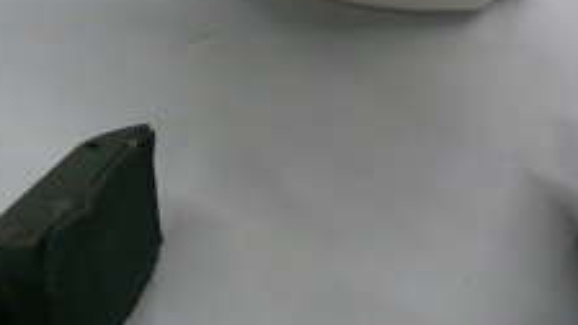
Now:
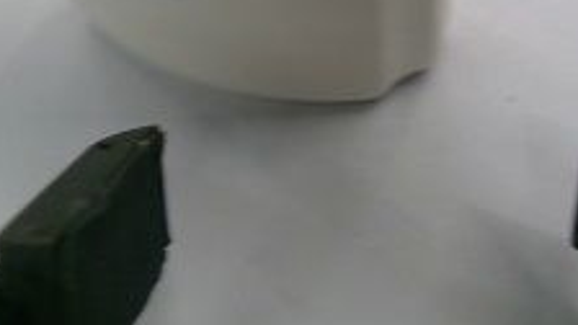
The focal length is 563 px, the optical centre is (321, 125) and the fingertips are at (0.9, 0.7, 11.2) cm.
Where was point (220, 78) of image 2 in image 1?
out of view
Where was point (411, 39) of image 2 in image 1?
out of view
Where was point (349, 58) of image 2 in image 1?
out of view
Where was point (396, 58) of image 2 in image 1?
out of view
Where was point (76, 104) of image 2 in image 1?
[129, 8]
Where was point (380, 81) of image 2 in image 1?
out of view
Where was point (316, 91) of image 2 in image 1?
out of view
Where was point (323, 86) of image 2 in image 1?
out of view
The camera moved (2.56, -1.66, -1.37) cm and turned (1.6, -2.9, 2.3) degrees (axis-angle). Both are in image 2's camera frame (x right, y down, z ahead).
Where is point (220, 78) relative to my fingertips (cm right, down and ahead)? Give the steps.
Same point in image 1: out of view, so can't triangulate
Estimated depth ~ 13.4 cm
Right of the camera = (x - centre x) * depth / focal length = (220 - 321) * 13.4 / 563 = -2.4 cm
Down from the camera = (y - centre y) * depth / focal length = (78 - 125) * 13.4 / 563 = -1.1 cm
Offset = (right, down, depth) - fingertips = (-2.4, -1.1, 13.4) - (0.9, 0.7, 11.2) = (-3.3, -1.8, 2.2) cm
Would closing now pinch that exact spot? no
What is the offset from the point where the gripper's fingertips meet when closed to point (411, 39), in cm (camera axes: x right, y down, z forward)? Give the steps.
Same point in image 1: out of view, so can't triangulate
Estimated depth ~ 12.8 cm
Right of the camera = (x - centre x) * depth / focal length = (411 - 321) * 12.8 / 563 = 2.0 cm
Down from the camera = (y - centre y) * depth / focal length = (39 - 125) * 12.8 / 563 = -2.0 cm
Offset = (right, down, depth) - fingertips = (2.0, -2.0, 12.8) - (0.9, 0.7, 11.2) = (1.1, -2.7, 1.6) cm
Would closing now pinch that exact spot? no
